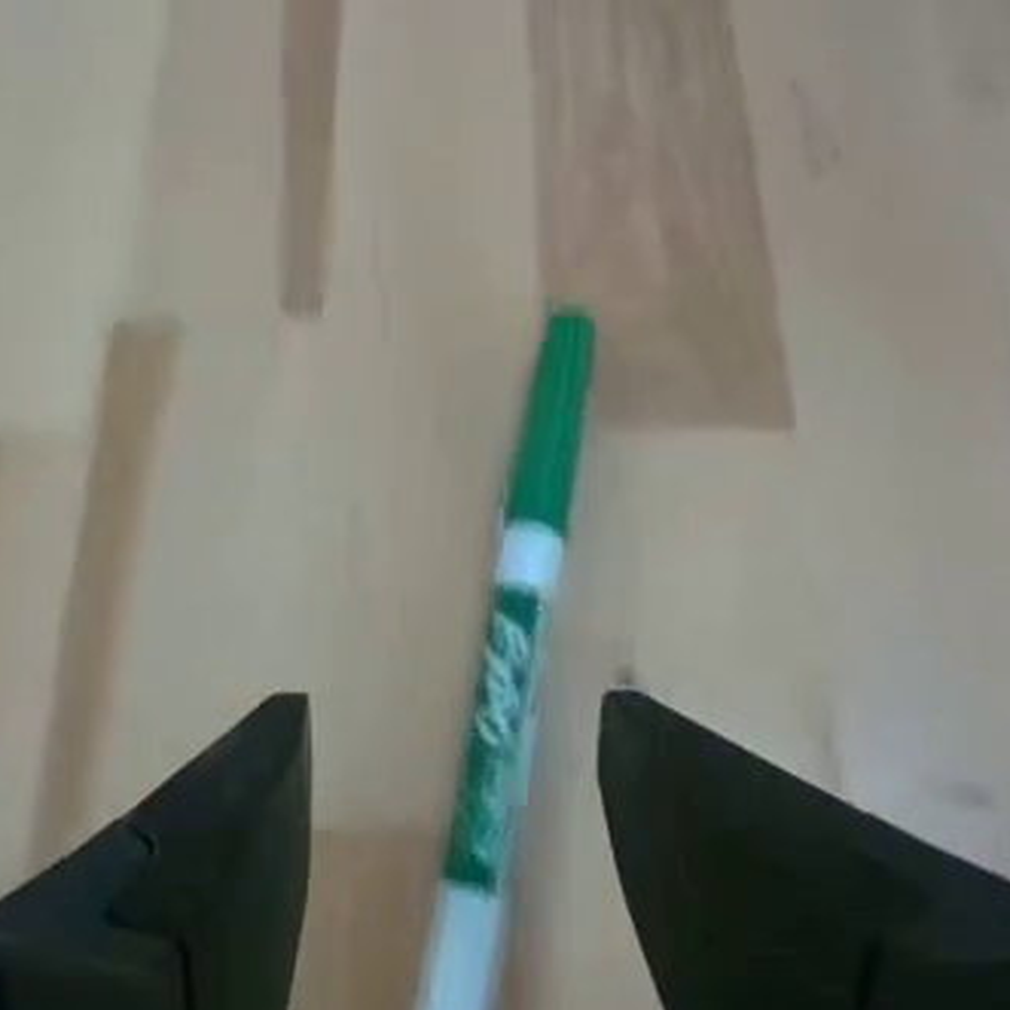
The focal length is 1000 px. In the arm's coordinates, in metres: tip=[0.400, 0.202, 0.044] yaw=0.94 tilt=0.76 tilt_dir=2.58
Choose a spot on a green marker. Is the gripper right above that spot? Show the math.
Green marker: at (505, 709)
Going straight down, the gripper lands at: (449, 802)
Error right in the image: about 0.009 m
Error up in the image: about 0.014 m
Image right, in the arm's axes = (cos(yaw), sin(yaw)) = (cos(0.94), sin(0.94)) = (0.590, 0.808)
Image up, in the arm's axes = (-sin(yaw), cos(yaw)) = (-0.808, 0.590)
Move = error right * image right + error up * image up = 0.009 * (0.590, 0.808) + 0.014 * (-0.808, 0.590) = (-0.006, 0.016) m
New position = tip + move = (0.400, 0.202) + (-0.006, 0.016) = (0.394, 0.218) m
Length of the move = sqrt((-0.006)^2 + 0.016^2) = 0.017 m
Lined up (within 0.02 m)? 0.017 < 0.02, so yes
